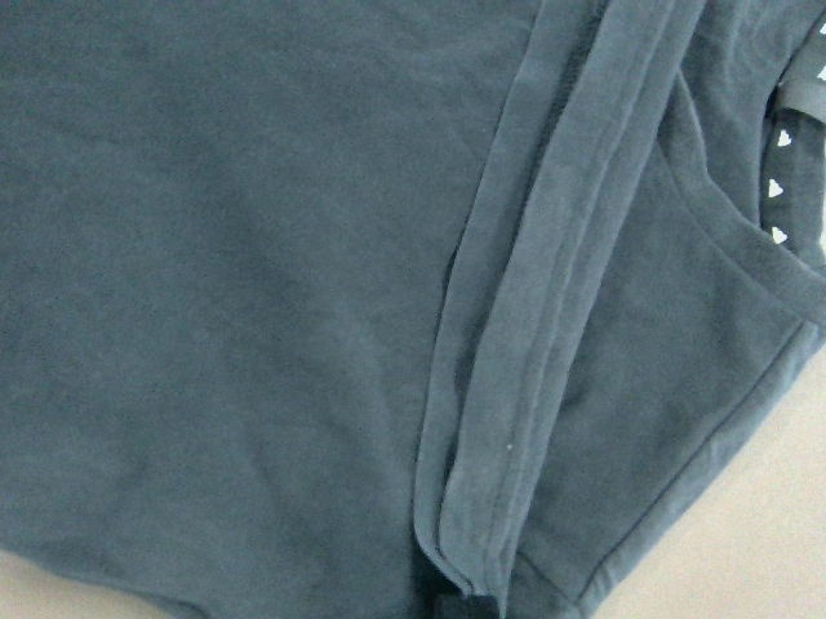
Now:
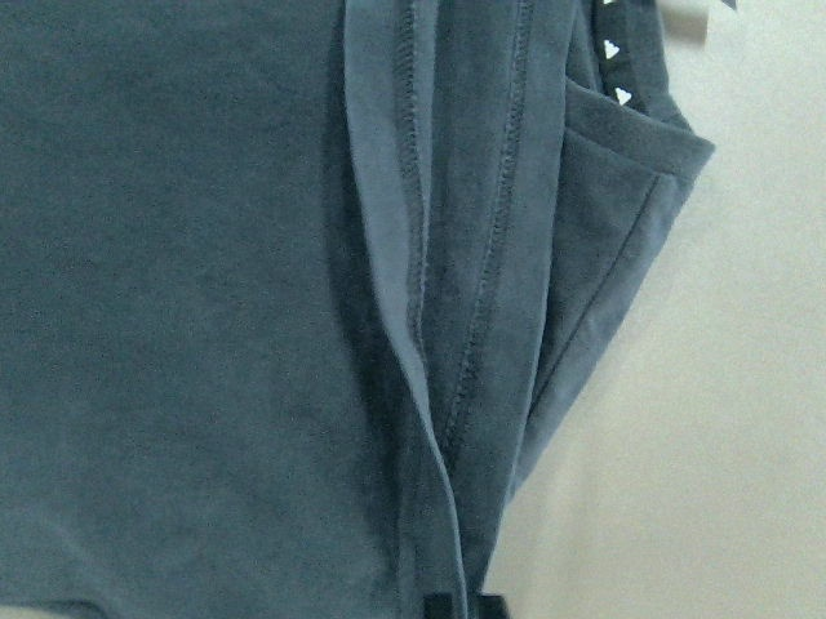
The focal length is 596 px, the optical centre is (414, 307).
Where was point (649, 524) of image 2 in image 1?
out of view
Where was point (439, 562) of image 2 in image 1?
out of view
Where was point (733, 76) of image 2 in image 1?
out of view
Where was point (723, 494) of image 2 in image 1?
out of view
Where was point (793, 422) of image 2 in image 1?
out of view
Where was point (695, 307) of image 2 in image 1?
out of view
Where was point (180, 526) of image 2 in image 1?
out of view
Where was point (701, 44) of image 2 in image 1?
out of view
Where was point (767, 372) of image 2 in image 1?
out of view
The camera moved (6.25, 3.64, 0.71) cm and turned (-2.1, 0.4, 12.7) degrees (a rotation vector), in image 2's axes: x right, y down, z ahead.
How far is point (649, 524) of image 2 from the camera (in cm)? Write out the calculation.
Same point in image 1: out of view, so can't triangulate
Depth by eye ≈ 19.3 cm
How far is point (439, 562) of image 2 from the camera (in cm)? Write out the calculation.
Same point in image 1: out of view, so can't triangulate
Depth by eye ≈ 16.1 cm
